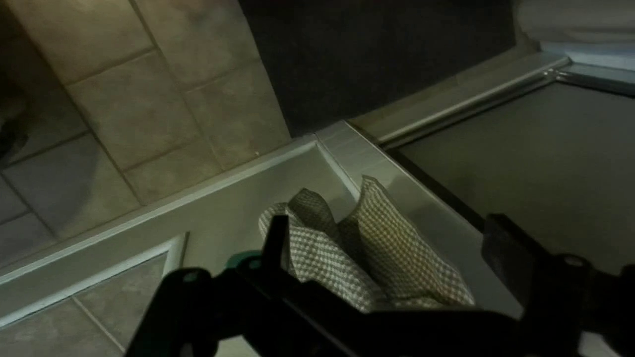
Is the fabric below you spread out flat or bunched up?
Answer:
Bunched up
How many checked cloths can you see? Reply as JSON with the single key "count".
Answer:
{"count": 1}
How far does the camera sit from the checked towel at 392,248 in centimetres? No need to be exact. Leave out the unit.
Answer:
48
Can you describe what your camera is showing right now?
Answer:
A dim view past black gripper parts shows a crumpled checked cloth on a pale surface, with beige tiles and dark panels around it.
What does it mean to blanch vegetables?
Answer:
Boil briefly, then chill in iced water
